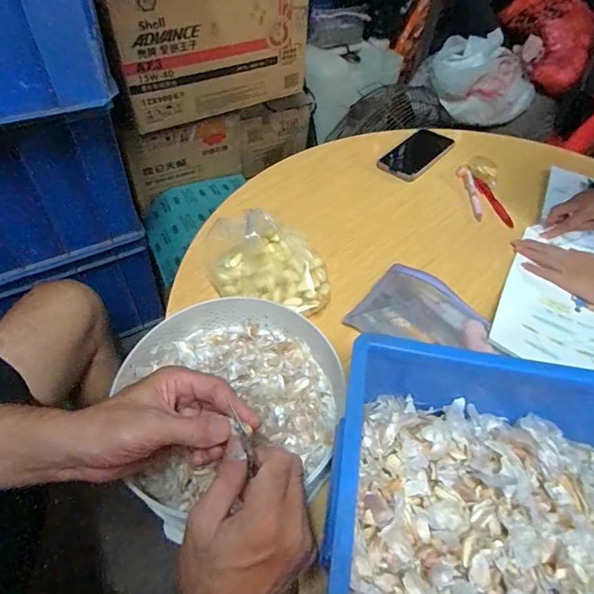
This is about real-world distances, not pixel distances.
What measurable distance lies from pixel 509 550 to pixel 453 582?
7.0 cm

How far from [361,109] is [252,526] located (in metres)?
1.017

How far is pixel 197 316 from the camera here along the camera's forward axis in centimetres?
52.0

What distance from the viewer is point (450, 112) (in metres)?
1.250

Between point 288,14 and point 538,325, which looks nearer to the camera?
point 538,325

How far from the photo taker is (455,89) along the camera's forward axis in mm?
1204

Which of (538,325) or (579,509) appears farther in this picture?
(538,325)

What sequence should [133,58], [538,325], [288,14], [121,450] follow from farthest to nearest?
[288,14] → [133,58] → [538,325] → [121,450]

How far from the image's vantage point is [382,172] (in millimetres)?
792

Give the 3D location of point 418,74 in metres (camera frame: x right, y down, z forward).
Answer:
(0.359, -0.659, 1.253)

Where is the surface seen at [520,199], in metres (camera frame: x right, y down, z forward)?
(0.383, -0.169, 0.746)

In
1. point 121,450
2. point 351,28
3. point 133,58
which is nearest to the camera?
point 121,450

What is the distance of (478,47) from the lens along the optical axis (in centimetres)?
128.3

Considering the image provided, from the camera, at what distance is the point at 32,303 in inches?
22.84

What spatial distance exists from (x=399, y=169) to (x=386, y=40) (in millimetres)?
832

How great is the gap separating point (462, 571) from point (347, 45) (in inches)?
54.69

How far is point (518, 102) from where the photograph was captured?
4.186 feet

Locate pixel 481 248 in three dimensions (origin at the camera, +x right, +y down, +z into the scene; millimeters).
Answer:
(284, -76, 671)

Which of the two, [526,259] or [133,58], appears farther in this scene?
[133,58]

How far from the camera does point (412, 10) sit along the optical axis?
1345mm

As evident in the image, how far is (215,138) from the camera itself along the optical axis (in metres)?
0.938

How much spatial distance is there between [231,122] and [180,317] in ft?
1.945

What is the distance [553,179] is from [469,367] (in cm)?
57.3
